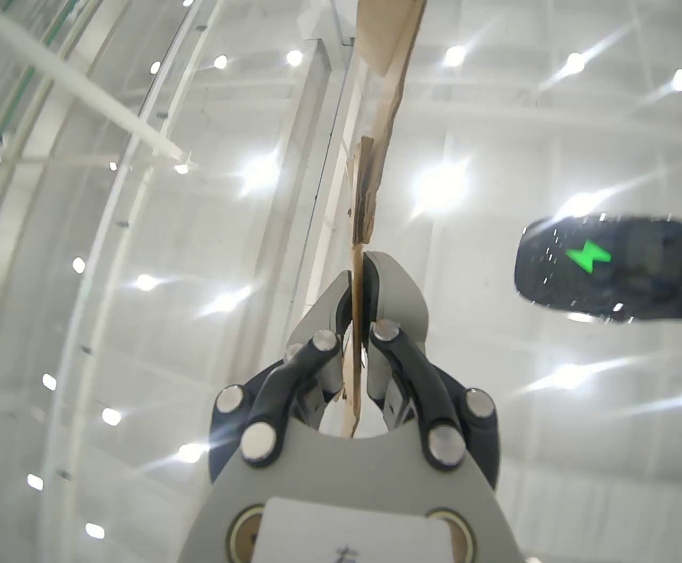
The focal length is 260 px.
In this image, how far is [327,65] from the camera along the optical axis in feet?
12.52

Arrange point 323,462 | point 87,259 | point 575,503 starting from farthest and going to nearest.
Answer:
point 87,259
point 575,503
point 323,462

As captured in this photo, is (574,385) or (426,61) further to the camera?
(426,61)

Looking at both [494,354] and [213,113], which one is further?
[213,113]

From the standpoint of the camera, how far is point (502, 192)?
123.80 inches

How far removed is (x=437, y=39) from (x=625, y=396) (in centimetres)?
487.3

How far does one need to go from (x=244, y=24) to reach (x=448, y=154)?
3838mm

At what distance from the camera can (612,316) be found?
0.34 meters

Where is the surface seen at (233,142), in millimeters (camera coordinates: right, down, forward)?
(-1701, -1840, 3583)

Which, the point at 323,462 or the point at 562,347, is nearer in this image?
the point at 323,462

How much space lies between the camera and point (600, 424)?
8.122 feet

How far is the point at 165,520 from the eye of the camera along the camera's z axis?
2.86 m

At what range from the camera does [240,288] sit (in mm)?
3373

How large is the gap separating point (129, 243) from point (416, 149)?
4193mm

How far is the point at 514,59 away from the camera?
3.14 meters

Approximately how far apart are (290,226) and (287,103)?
5.667 feet

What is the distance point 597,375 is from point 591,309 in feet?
10.76

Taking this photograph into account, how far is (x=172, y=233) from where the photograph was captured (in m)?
3.52

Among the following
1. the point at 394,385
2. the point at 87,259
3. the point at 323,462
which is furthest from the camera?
the point at 87,259

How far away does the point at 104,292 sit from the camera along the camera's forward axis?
10.680 ft

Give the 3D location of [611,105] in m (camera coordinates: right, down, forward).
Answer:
(3.006, -1.911, 2.786)

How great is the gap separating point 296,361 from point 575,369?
11.907ft

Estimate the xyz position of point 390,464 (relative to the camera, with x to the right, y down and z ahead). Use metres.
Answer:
(0.009, 0.045, 0.058)
